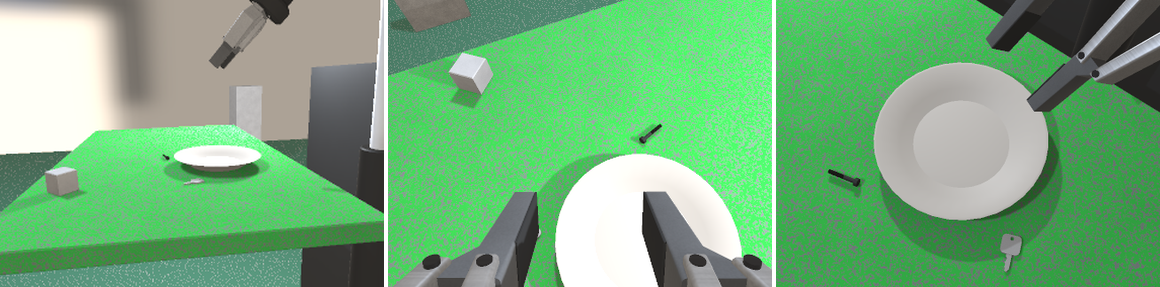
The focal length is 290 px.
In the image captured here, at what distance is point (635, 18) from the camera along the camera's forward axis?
487 millimetres

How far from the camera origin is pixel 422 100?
426mm

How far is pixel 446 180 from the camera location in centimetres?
37.1

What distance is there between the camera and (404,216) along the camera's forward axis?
353mm

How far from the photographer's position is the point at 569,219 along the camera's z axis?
1.072 ft

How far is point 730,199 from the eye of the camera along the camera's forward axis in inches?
13.67

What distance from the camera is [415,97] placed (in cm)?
42.9

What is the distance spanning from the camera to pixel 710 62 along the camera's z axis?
43.9cm

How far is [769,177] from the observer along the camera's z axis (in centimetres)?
35.7
